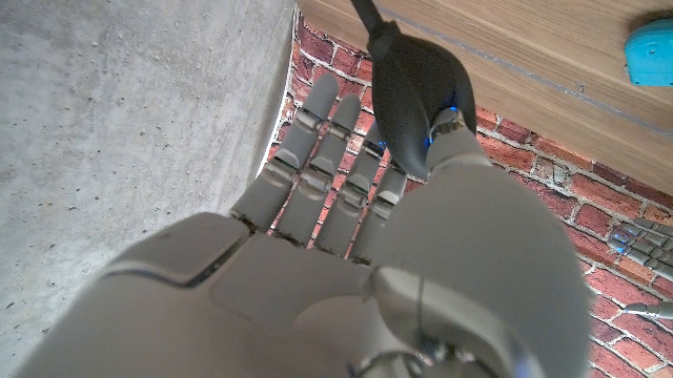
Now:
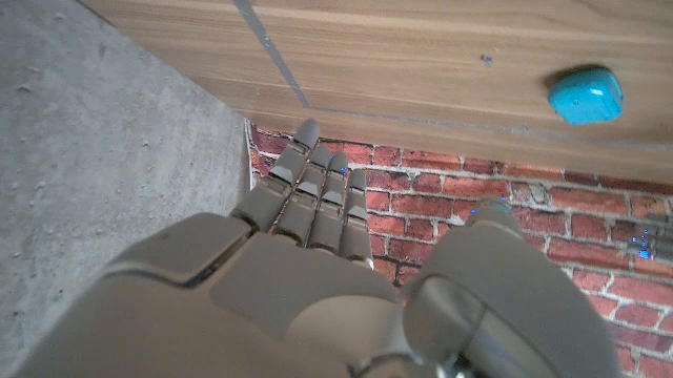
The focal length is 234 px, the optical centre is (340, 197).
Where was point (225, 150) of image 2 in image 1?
[271, 31]
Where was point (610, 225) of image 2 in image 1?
[614, 223]
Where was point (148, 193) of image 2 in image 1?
[200, 41]
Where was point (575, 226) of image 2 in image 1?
[581, 215]
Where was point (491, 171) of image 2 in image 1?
[523, 141]
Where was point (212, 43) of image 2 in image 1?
out of view
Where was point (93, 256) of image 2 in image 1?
[149, 79]
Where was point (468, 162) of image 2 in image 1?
[504, 124]
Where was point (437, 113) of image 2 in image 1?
[499, 46]
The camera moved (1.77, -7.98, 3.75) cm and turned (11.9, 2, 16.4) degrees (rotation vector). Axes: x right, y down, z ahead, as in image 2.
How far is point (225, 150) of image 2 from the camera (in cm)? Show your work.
Same point in image 1: (271, 31)
Lens distortion: small, but non-square pixels can throw off triangulation
Depth by eye ≈ 60.3 cm
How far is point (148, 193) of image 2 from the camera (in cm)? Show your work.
Same point in image 1: (200, 41)
Lens distortion: small, but non-square pixels can throw off triangulation
Depth by eye ≈ 40.6 cm
